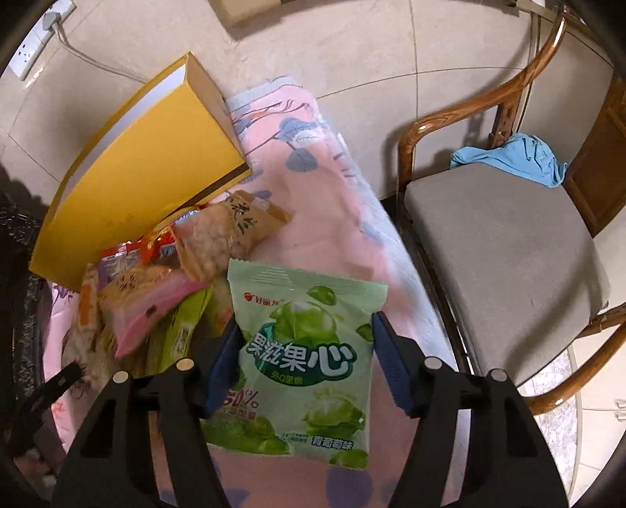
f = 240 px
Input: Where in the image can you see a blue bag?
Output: No blue bag in view, so I can't say.
Input: How far apart, point to point, are the spot at 308,406 and the grey seat at 500,250? Answer in centimeters.
Output: About 45.3 centimetres
Input: what depth is the spot at 348,332 at
Answer in centimeters.
Output: About 10.0 centimetres
Input: Between the spot at 304,337 and the spot at 258,150, which is at greater depth?
Output: The spot at 258,150
Input: Point to a yellow box.
Output: 148,164
Input: Give the pixel coordinates of the pink cloth.
Output: 324,203
